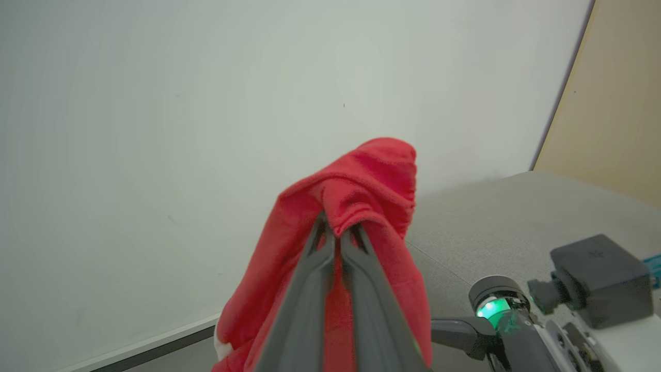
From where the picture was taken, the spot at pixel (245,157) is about 55 cm away.
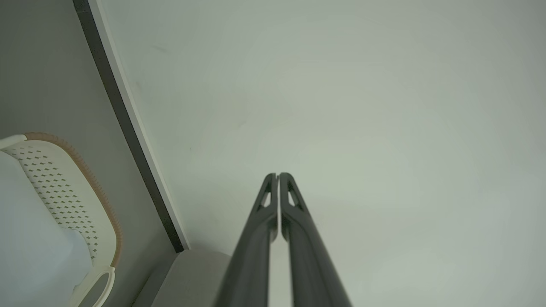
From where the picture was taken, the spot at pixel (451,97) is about 53 cm away.
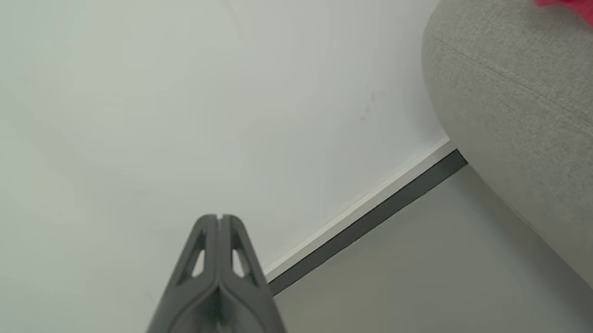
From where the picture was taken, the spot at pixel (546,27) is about 30 cm away.
